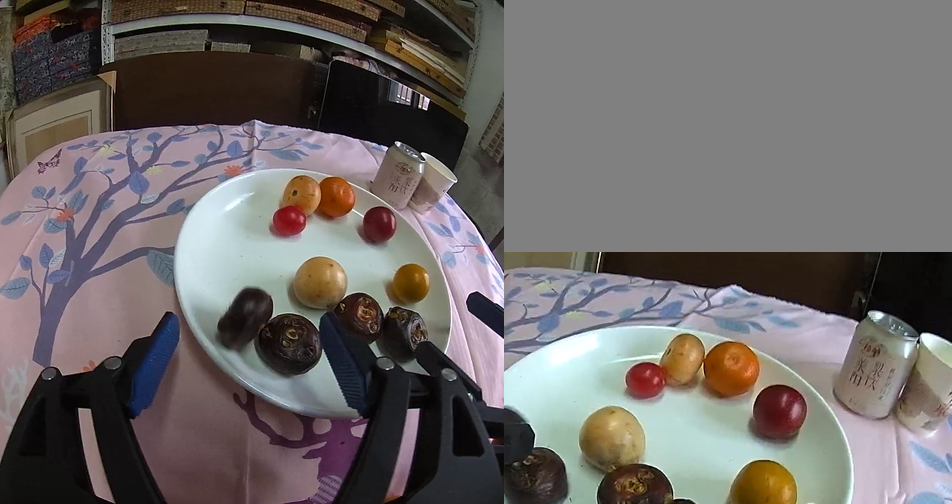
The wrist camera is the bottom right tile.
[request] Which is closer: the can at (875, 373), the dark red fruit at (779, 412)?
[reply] the dark red fruit
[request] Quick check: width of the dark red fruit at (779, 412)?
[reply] 3.8 cm
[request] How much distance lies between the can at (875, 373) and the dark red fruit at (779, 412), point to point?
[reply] 11.3 cm
